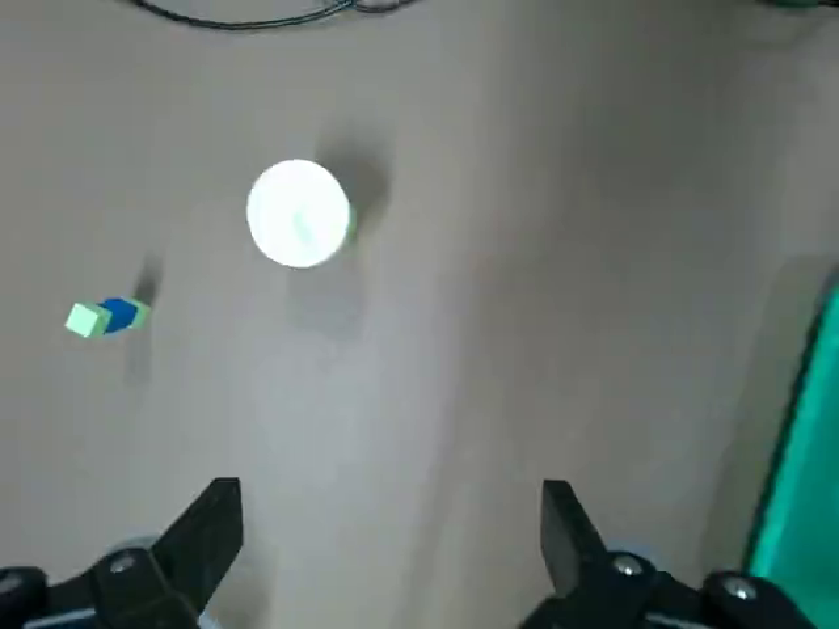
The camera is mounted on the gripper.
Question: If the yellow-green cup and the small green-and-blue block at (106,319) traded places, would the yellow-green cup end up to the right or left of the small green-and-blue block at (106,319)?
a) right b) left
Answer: b) left

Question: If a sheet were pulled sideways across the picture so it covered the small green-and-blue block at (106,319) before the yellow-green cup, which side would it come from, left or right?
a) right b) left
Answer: b) left

